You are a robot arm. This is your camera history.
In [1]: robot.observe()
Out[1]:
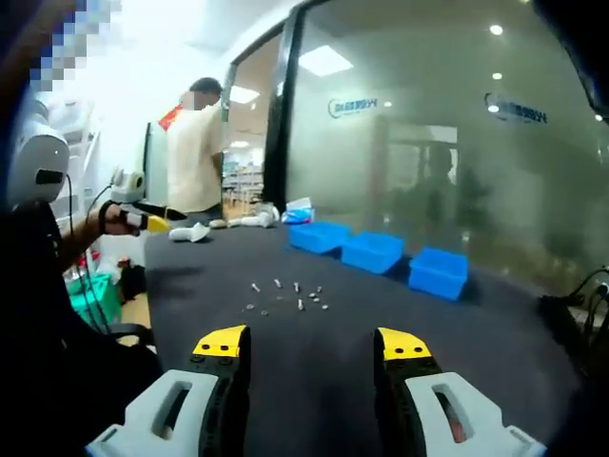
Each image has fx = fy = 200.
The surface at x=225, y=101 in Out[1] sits 148 centimeters from the camera.
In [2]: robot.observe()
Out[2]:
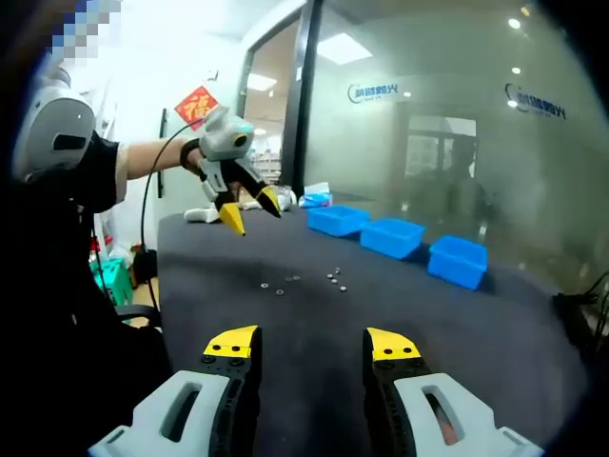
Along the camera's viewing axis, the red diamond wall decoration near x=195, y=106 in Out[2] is 126 centimeters out.
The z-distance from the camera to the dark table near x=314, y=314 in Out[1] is 28 centimeters.
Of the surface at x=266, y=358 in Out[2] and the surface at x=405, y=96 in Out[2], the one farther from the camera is the surface at x=405, y=96 in Out[2].
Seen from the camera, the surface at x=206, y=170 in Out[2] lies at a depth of 25 centimeters.
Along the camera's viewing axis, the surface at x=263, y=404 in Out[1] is 13 centimeters out.
